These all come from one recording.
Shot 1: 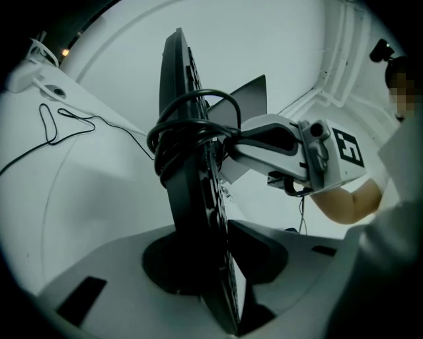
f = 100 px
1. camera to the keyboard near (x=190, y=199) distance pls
5.6 cm
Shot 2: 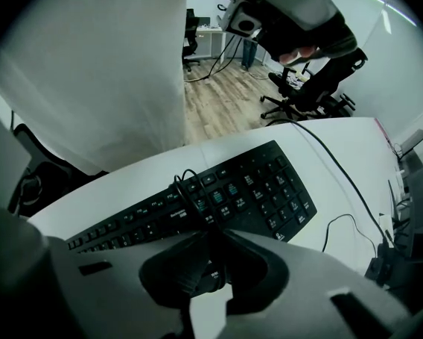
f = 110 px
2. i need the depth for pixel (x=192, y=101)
132.9 cm
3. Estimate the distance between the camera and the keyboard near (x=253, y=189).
13.4 cm
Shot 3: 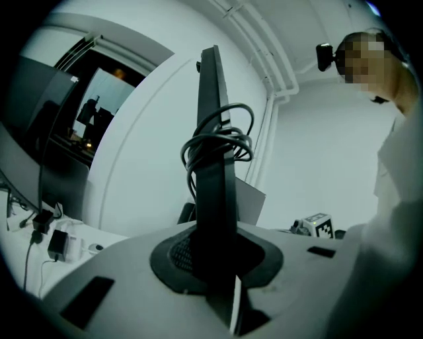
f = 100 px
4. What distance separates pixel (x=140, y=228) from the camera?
42.3 cm
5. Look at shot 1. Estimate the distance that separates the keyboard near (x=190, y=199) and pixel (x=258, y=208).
121.0 cm
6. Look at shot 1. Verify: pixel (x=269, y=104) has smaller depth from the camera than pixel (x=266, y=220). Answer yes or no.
yes
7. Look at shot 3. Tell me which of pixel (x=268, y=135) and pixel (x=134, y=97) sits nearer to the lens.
pixel (x=134, y=97)
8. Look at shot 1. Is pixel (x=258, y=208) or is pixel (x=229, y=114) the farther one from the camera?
pixel (x=258, y=208)
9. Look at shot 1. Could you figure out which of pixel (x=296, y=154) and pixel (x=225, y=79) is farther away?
pixel (x=225, y=79)
